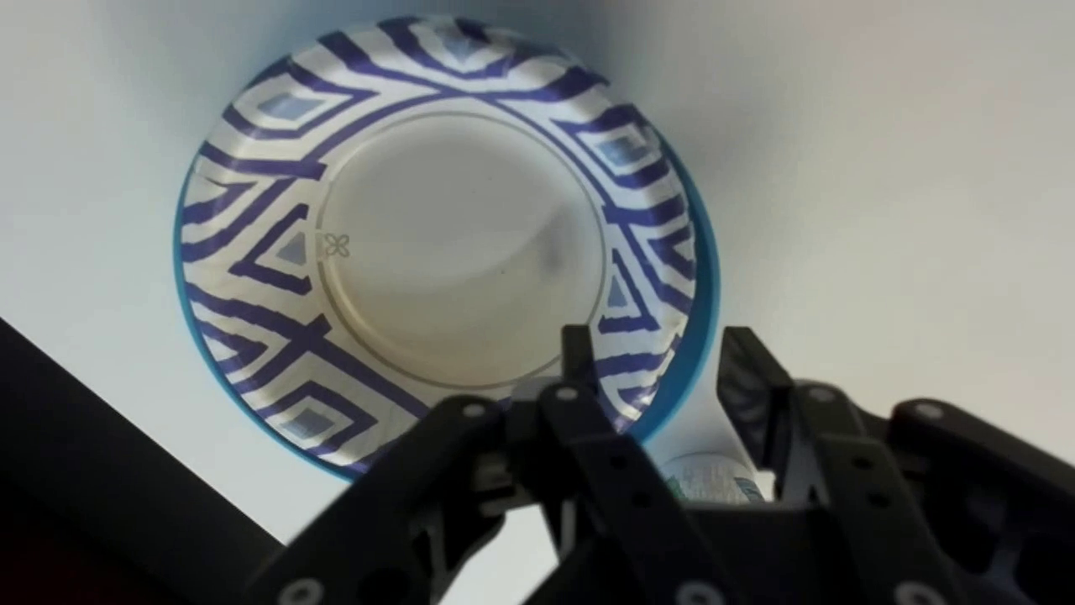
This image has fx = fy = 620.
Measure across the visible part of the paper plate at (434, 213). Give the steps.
Real size ≈ 14.9 cm
Edge pixels: (178, 280), (684, 195)
Apparent size = √((684 − 178)² + (280 − 195)²) = 513 px
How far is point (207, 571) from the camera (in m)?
0.773
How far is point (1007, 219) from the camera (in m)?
0.252
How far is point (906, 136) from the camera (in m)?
0.235
